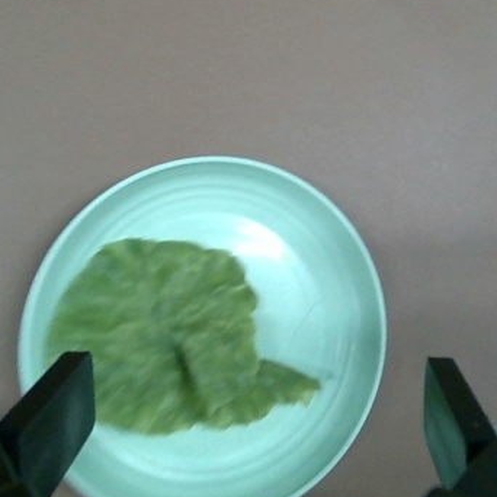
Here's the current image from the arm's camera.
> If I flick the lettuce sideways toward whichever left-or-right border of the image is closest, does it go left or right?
left
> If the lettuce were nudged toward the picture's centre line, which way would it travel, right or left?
right
